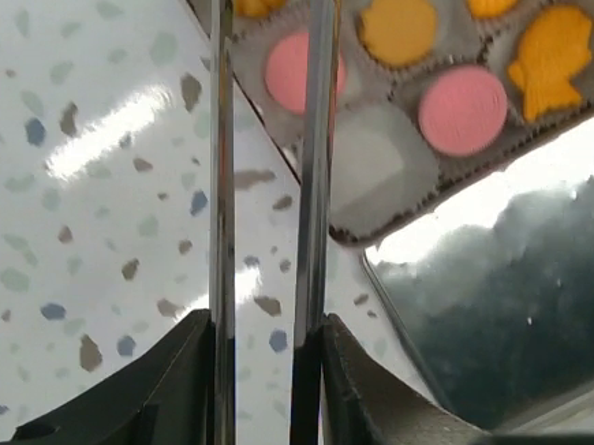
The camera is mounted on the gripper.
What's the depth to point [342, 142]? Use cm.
around 30.6 centimeters
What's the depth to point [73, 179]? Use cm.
around 32.0 centimeters
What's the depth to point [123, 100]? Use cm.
around 30.9 centimeters
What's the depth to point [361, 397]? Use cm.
around 8.5 centimeters
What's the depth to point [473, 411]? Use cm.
around 35.7 centimeters
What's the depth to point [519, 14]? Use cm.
around 27.6 centimeters
